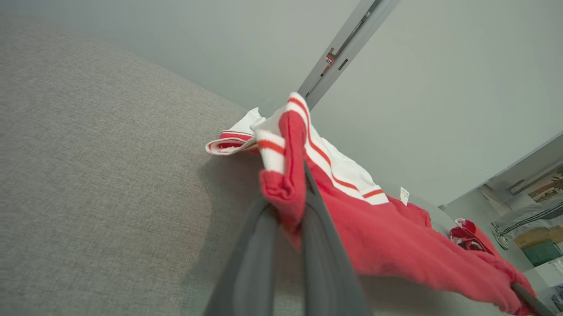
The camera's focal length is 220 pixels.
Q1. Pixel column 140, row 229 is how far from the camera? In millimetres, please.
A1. 156

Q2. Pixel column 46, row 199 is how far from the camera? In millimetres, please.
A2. 136

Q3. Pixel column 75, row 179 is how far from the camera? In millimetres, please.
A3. 154

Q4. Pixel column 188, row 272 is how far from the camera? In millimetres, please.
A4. 155

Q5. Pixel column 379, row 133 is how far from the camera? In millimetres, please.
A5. 767

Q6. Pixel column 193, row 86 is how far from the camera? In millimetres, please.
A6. 337

